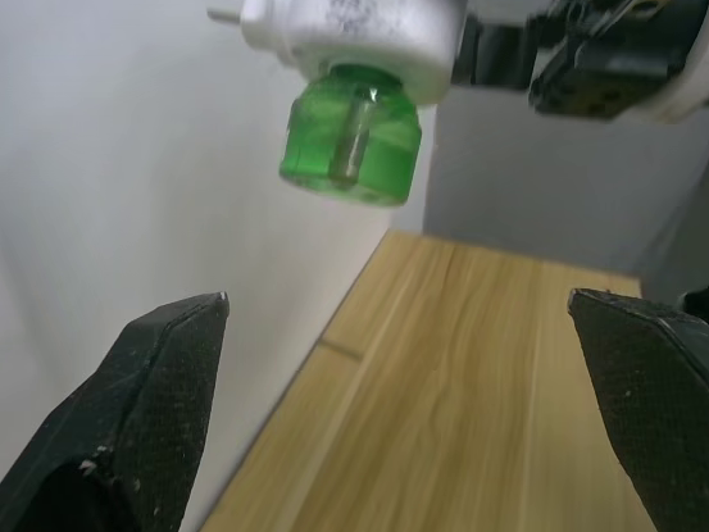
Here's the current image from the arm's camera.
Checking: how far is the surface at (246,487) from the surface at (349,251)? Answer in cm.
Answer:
24.3 cm
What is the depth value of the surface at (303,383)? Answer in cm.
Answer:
42.8 cm
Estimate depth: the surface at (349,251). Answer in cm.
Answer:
51.1 cm
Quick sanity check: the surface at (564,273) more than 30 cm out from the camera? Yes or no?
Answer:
yes
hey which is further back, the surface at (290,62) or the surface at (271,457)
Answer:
the surface at (271,457)
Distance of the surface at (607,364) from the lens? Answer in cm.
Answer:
9.0 cm
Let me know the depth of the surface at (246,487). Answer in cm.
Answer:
35.0 cm
